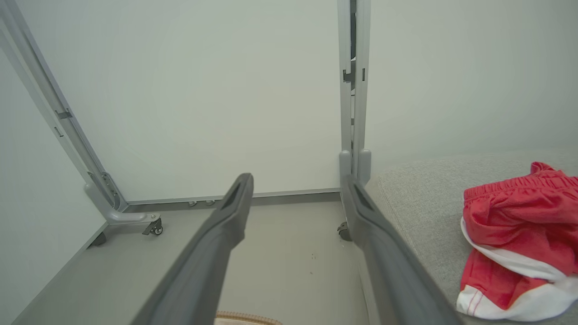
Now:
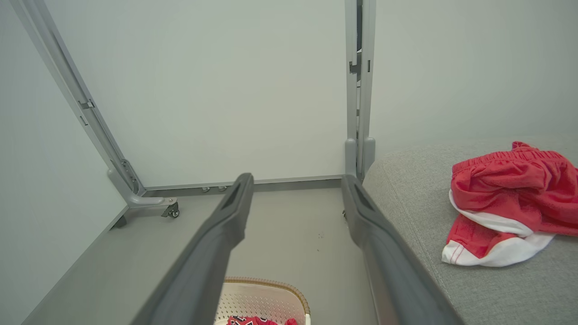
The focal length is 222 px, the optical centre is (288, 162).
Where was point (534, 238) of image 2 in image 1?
[567, 282]
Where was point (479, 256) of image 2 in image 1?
[503, 307]
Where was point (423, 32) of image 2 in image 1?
[421, 39]
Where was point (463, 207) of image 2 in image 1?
[478, 242]
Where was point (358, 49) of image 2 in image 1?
[352, 58]
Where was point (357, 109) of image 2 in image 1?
[352, 118]
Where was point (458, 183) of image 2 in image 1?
[474, 215]
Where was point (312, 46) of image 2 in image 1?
[304, 53]
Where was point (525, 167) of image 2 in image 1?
[557, 198]
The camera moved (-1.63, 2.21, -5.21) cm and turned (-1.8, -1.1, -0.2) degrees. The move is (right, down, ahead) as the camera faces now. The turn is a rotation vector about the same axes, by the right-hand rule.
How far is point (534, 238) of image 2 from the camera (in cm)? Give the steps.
Same point in image 1: (567, 282)
Lens distortion: too large to triangulate
Depth by eye ~ 23.9 cm
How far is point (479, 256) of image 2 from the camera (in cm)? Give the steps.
Same point in image 1: (503, 307)
Lens distortion: too large to triangulate
Depth by eye ~ 25.2 cm
